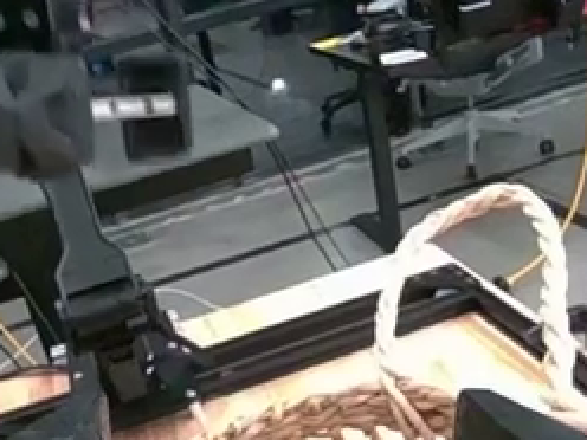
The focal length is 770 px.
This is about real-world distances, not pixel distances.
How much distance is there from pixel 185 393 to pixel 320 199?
2.755 meters

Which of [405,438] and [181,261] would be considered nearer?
[405,438]

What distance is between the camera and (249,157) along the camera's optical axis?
111.9 cm

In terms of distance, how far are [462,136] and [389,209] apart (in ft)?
3.385

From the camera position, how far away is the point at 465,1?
2.334 metres

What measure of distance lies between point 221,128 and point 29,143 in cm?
77.9

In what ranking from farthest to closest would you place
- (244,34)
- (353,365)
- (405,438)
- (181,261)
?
(244,34) → (181,261) → (353,365) → (405,438)

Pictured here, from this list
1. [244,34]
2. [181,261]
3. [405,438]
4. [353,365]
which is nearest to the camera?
[405,438]

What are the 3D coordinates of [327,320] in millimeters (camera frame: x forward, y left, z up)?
(835, -36, -110)

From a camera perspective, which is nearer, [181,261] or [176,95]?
[176,95]

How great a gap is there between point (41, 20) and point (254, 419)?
249mm

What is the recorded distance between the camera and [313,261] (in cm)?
292.6

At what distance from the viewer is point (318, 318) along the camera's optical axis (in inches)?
33.02

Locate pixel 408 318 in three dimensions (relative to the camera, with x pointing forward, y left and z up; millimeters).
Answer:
(807, -117, -103)

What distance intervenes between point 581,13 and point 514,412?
2.529 metres

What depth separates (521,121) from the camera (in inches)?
150.06

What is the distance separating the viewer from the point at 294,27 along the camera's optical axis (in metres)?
3.747

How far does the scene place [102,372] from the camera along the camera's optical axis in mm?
729

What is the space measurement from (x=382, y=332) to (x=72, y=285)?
384 millimetres

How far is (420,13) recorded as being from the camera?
2.846 m

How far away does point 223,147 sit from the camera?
3.635ft

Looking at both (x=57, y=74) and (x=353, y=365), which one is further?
(x=353, y=365)

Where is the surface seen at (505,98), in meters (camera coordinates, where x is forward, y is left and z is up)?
(3.851, -1.000, 0.573)
